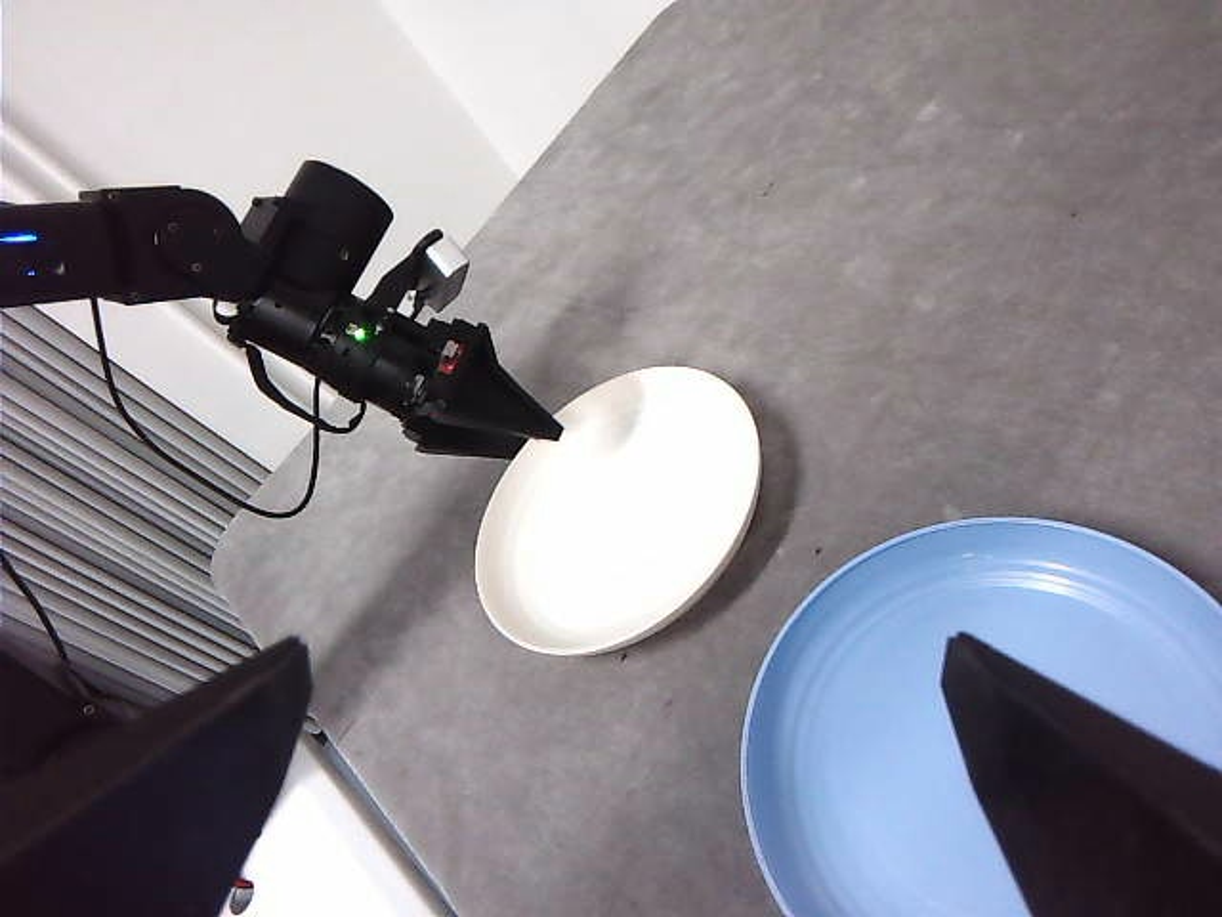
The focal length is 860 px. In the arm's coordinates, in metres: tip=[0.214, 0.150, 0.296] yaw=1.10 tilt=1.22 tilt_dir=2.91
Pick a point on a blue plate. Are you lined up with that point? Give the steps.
Blue plate: at (919, 726)
Going straight down, the gripper lands: below the image
Gap right in the image ≈ -0.020 m
Gap up in the image ≈ 0.109 m
Image right, in the arm's axes = (cos(yaw), sin(yaw)) = (cos(1.10), sin(1.10)) = (0.454, 0.891)
Image up, in the arm's axes = (-sin(yaw), cos(yaw)) = (-0.891, 0.454)
Move = gap right × image right + gap up × image up = -0.020 × (0.454, 0.891) + 0.109 × (-0.891, 0.454) = (-0.106, 0.032) m
Target = tip + move = (0.214, 0.150) + (-0.106, 0.032) = (0.108, 0.182) m
Distance to move = √((-0.106)² + 0.032²) = 0.111 m
Lined up (within 0.02 m)? 0.111 ≥ 0.02, so no
